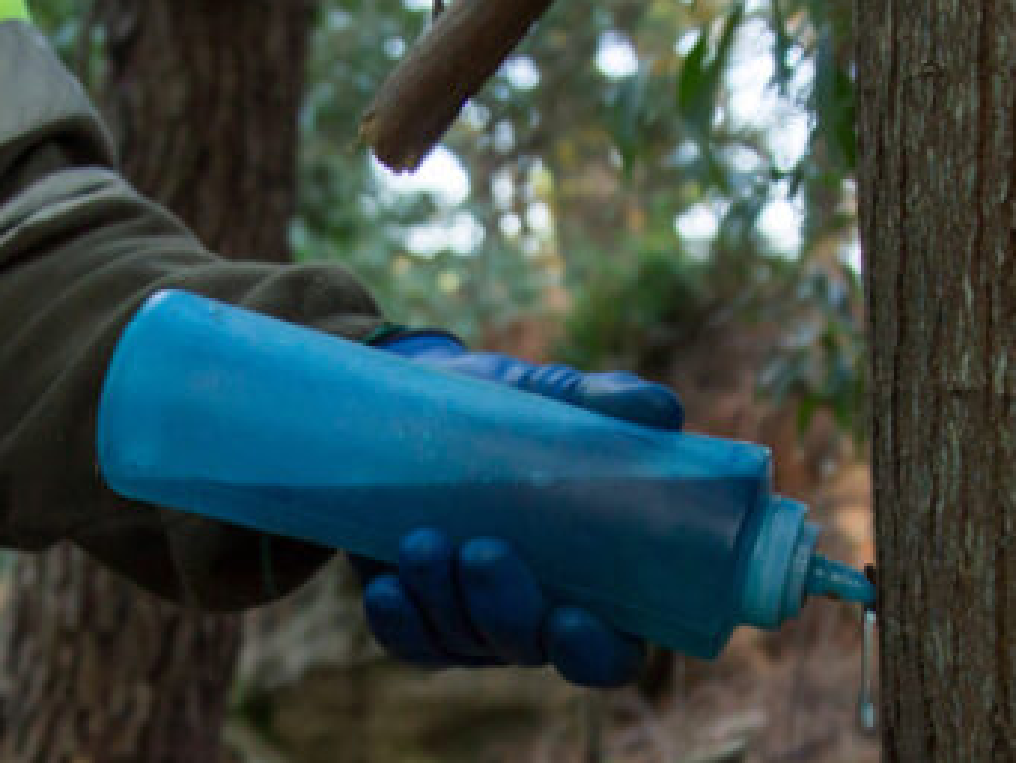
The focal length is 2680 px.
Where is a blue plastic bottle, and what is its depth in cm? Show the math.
Pixel: (457, 472)
Opposite edges: (105, 382), (874, 591)
Span in the image = sqrt((874 - 105)^2 + (591 - 382)^2) = 797 px
True span: about 24.7 cm
Distance = focal length * true span / span in the image = 2680 * 24.7 / 797 = 83.1 cm
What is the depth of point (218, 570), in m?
0.88
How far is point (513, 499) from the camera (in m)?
0.82
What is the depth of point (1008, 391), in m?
0.72
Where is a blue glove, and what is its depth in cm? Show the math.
Pixel: (490, 570)
Opposite edges: (475, 666), (546, 365)
Span in the image = sqrt((546 - 475)^2 + (666 - 365)^2) = 309 px
True span: about 9.4 cm
Distance = focal length * true span / span in the image = 2680 * 9.4 / 309 = 81.5 cm
